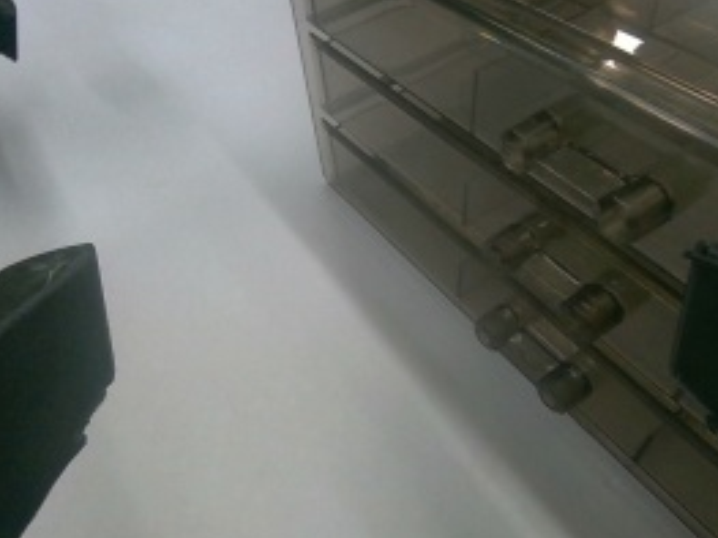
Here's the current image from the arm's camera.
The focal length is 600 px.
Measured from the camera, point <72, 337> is 0.075 m away.
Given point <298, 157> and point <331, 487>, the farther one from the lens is point <298, 157>.
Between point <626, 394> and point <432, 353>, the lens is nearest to point <626, 394>.
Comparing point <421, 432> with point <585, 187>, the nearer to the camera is point <585, 187>.
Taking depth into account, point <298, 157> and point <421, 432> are 0.139 m apart.
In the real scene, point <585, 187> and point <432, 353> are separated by 0.091 m, point to point.
